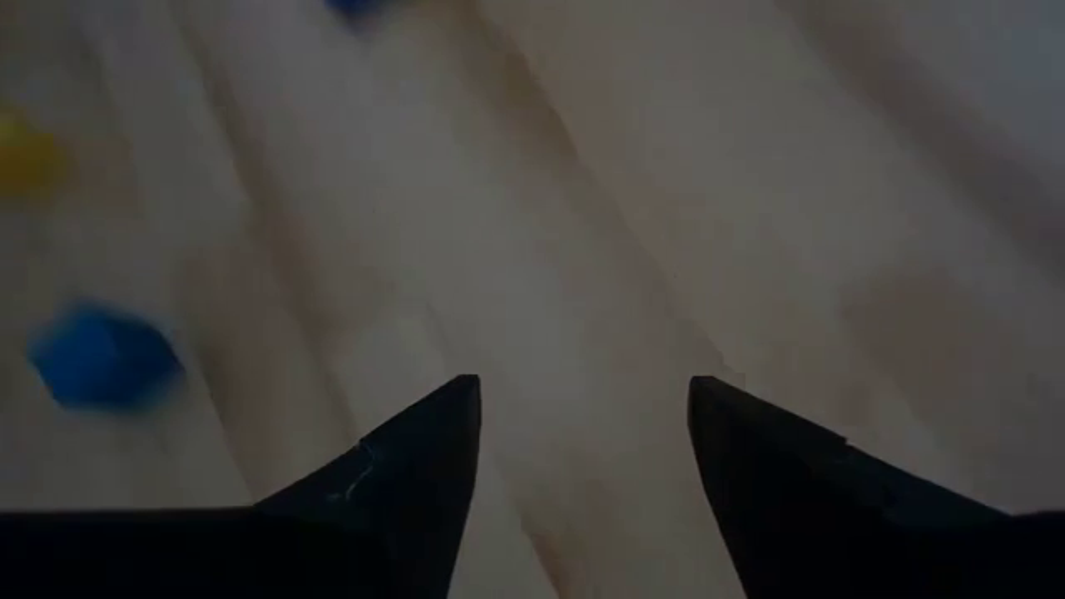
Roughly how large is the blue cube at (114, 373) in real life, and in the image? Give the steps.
True size ≈ 4.8 cm
Opposite edges: (64, 312), (144, 408)
Size in pixels = √((144 - 64)² + (408 - 312)²) = 125 px
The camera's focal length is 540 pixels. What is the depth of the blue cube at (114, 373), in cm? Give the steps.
Distance from the camera = focal length × true size / size in pixels = 540 × 4.8 / 125 = 20.7 cm
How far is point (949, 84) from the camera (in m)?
0.22
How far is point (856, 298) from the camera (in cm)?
20.2
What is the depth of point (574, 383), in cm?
20.9
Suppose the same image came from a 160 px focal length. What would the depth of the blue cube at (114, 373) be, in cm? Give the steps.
Distance from the camera = focal length × true size / size in pixels = 160 × 4.8 / 125 = 6.1 cm
